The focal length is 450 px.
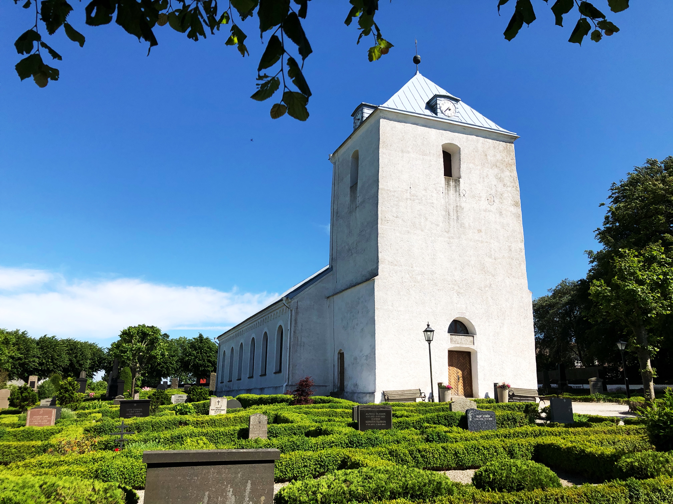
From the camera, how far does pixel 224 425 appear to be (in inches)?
455

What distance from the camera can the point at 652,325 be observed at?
17.7 metres

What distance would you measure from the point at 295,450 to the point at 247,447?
3.00 ft

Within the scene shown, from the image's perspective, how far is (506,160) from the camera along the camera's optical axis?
21453 mm

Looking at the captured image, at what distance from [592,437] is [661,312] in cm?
1147

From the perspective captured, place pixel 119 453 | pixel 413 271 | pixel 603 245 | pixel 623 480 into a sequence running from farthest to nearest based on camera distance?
1. pixel 603 245
2. pixel 413 271
3. pixel 119 453
4. pixel 623 480

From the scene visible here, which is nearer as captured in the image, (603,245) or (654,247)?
(654,247)

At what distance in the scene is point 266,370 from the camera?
25.3 m

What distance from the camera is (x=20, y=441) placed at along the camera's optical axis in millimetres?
10555

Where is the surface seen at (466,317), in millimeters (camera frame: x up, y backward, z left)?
(-2704, -18766, -5376)

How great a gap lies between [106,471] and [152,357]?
1233 inches

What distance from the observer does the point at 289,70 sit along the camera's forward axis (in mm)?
2469

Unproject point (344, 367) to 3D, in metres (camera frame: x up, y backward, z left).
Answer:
(-5.00, -19.66, -0.34)

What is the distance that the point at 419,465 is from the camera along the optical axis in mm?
7875

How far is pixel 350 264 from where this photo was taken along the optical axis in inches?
834

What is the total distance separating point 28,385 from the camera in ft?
75.8

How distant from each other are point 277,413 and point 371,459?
5.30 m

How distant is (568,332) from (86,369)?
55887mm

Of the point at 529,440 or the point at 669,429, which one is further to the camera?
the point at 529,440

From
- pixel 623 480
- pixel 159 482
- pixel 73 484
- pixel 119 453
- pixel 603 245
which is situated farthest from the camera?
pixel 603 245

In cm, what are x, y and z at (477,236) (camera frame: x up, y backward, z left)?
(70, -1998, -620)

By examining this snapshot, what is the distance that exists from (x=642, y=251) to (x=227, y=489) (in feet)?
69.9

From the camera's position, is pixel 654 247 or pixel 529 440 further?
pixel 654 247
